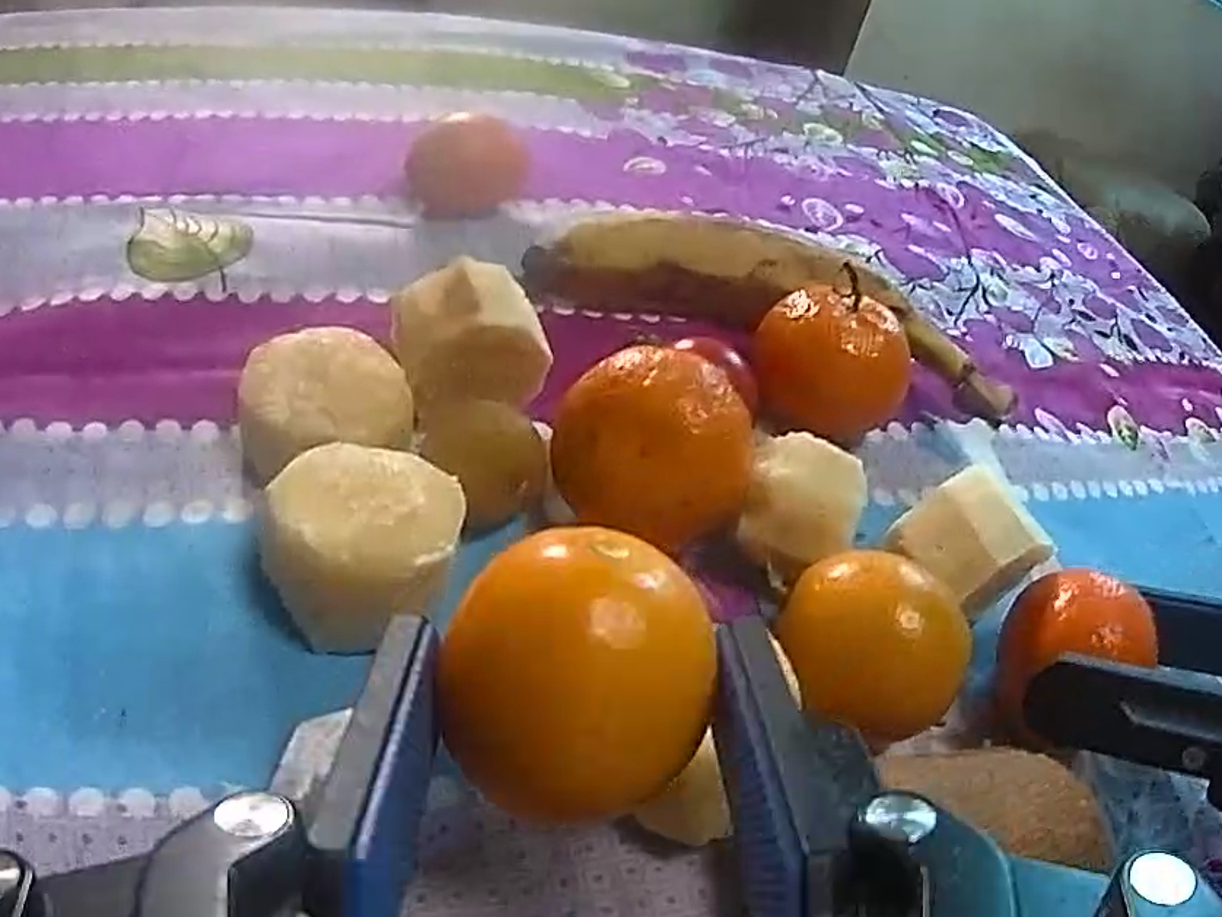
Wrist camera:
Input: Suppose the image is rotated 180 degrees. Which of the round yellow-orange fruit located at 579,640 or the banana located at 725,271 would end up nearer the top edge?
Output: The round yellow-orange fruit
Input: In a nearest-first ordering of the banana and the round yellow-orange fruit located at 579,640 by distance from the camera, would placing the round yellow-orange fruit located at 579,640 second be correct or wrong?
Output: Wrong
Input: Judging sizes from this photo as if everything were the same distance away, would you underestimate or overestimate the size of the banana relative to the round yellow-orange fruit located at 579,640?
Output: Underestimate
